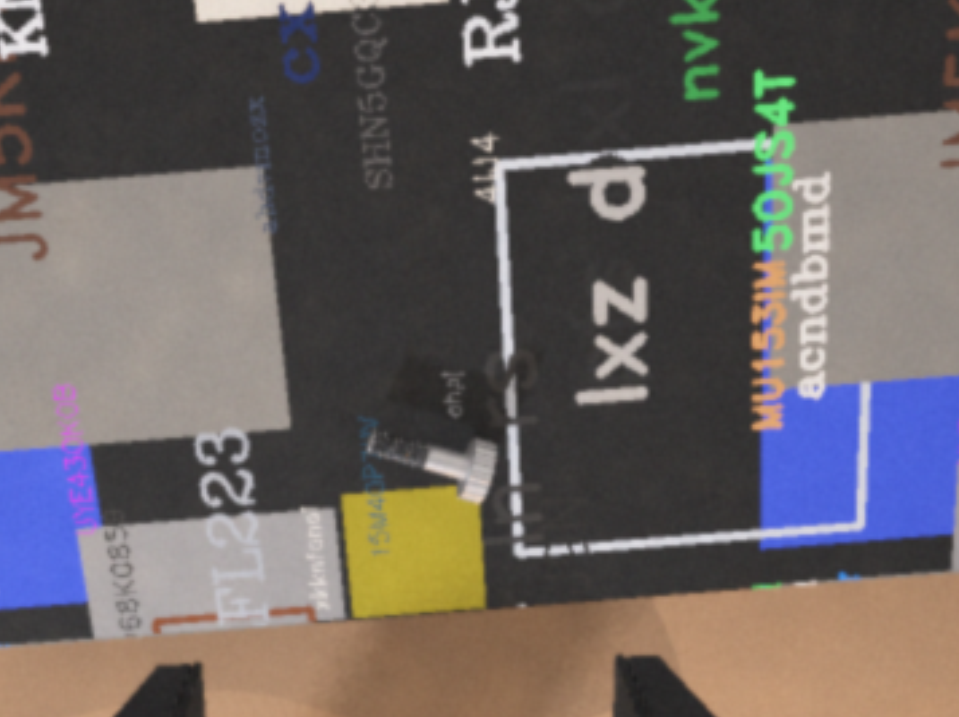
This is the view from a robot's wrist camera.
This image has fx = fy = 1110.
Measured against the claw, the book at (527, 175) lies right.
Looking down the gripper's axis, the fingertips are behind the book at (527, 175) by 2.3 inches.
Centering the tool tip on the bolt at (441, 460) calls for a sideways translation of 0.2 inches to the right.
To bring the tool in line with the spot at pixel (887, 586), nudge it right.
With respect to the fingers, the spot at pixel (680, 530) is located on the right.
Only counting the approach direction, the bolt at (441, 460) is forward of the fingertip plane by 2.1 inches.
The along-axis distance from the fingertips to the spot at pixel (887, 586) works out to 2.8 inches.
